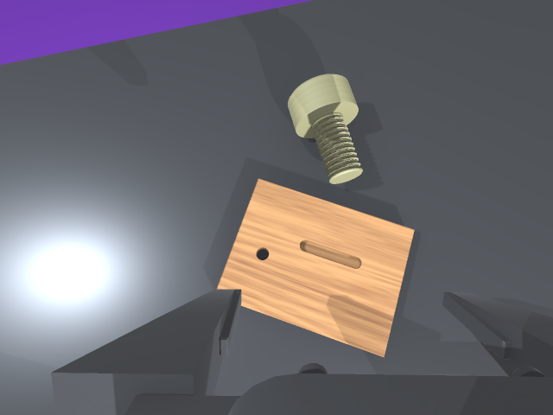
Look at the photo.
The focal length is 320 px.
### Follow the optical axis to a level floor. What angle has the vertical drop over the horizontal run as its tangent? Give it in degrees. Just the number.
76

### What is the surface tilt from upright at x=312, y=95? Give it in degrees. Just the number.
64

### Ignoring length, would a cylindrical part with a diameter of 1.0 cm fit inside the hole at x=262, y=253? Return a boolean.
False

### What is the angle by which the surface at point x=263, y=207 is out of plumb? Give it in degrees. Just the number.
90

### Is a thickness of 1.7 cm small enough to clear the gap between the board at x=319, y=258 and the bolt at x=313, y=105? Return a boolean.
False

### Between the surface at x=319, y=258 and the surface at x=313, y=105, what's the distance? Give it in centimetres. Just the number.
8.3

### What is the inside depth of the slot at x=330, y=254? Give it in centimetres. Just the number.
0.4

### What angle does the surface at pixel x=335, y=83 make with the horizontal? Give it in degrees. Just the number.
18

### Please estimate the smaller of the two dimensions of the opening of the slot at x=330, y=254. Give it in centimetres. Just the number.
0.7

